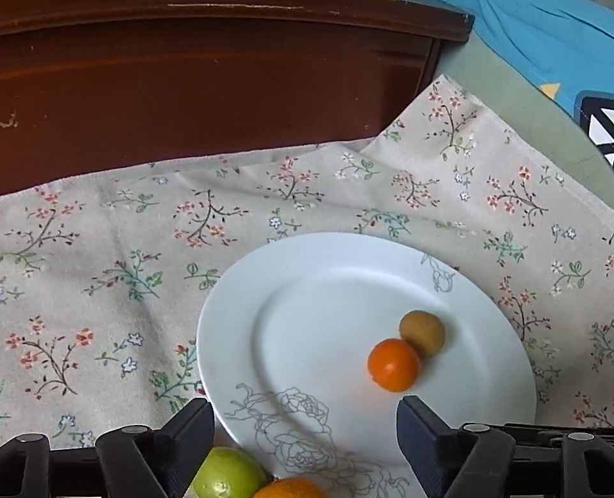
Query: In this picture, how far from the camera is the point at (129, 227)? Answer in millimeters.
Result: 326
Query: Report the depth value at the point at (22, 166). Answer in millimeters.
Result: 314
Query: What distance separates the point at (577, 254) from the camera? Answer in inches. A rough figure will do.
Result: 14
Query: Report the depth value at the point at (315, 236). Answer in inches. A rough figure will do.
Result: 13
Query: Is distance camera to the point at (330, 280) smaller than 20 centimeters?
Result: no
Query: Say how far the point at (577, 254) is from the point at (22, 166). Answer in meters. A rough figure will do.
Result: 0.44
